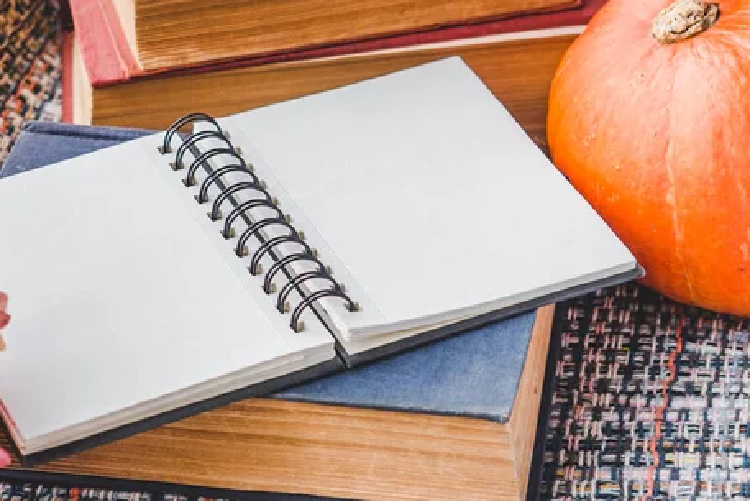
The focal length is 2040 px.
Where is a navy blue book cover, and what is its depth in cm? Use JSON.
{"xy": [376, 383], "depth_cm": 68.4}
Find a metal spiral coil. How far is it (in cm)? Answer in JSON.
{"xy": [250, 216], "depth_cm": 73.5}
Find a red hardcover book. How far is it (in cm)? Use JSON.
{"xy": [297, 69], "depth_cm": 81.7}
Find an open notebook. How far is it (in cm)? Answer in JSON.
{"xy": [265, 250], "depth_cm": 71.1}
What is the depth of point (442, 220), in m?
0.735
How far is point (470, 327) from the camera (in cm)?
70.2
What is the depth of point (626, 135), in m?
0.750
